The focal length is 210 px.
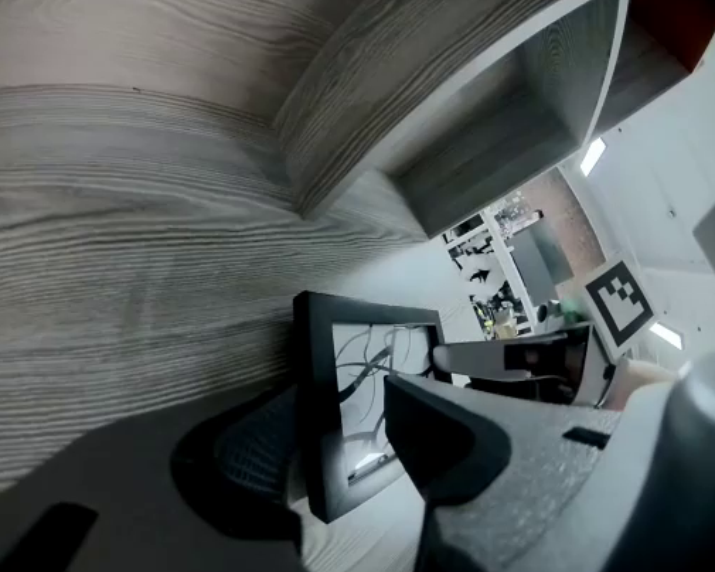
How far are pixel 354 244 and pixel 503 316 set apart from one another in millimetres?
2684

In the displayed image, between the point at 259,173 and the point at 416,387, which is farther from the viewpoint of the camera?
the point at 259,173

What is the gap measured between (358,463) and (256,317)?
10.0 centimetres

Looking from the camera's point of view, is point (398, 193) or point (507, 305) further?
point (507, 305)

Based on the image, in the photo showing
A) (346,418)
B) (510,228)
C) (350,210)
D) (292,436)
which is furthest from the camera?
(510,228)

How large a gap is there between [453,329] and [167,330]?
11.56 inches

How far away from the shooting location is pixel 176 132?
95 millimetres

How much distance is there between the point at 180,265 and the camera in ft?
0.27

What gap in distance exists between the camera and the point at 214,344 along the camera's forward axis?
82mm

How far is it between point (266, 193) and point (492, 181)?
31.1cm

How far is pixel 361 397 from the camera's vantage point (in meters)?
0.11

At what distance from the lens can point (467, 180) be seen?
295mm

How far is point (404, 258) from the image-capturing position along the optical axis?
24.8cm

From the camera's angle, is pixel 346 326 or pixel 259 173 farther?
pixel 259 173

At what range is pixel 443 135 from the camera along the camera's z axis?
0.28 metres

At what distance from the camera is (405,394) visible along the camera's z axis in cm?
8.3

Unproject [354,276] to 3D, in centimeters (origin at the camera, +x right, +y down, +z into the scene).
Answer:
(-0.2, -0.7, 17.1)

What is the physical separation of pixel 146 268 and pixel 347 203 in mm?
180

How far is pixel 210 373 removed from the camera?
7.6 centimetres

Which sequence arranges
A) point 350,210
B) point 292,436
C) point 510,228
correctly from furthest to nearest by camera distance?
1. point 510,228
2. point 350,210
3. point 292,436

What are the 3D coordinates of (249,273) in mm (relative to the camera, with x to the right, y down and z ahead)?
(-58, -6, 107)

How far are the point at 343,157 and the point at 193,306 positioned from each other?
11.6cm

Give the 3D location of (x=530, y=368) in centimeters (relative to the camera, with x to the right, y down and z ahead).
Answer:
(12.2, 5.9, 12.6)
